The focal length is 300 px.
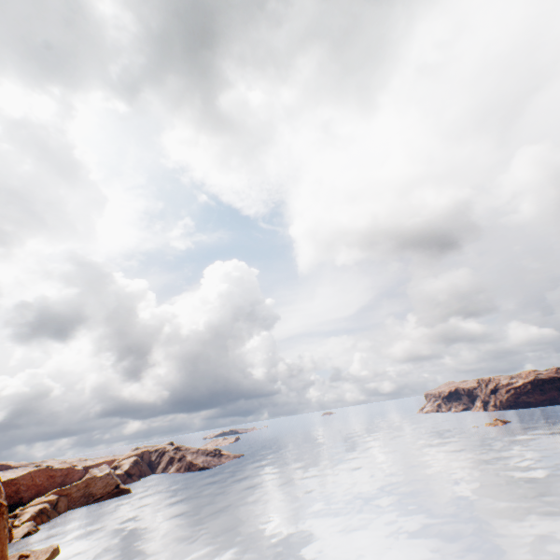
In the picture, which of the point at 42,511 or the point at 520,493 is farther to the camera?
the point at 42,511

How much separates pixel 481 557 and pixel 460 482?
28.1m

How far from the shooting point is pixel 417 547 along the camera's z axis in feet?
120

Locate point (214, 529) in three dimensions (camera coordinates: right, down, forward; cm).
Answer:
(-1167, 4485, 5377)

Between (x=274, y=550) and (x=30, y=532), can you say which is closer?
(x=274, y=550)

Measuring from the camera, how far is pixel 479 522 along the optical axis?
40103 millimetres

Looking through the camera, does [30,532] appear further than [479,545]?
Yes

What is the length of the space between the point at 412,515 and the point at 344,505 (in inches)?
525

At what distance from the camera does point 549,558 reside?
1194 inches

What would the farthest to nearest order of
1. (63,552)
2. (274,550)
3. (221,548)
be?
(63,552) → (221,548) → (274,550)

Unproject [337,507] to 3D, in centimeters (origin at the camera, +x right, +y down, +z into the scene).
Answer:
(1052, 4154, 5435)

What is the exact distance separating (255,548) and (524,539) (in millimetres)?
34493

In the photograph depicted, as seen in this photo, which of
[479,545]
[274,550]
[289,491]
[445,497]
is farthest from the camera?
[289,491]

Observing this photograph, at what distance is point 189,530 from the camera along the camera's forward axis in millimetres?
55412

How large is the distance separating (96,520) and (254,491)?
38.1m

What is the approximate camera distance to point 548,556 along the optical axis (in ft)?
101

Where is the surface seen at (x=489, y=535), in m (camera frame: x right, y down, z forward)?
(25.82, 31.54, 36.52)

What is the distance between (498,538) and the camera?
117 feet

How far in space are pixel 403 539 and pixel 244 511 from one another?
114 ft

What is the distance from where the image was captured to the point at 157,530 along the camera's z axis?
191 ft

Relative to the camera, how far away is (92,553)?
5267cm

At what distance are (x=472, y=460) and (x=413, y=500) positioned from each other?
28.1 metres

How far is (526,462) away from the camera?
61.0m
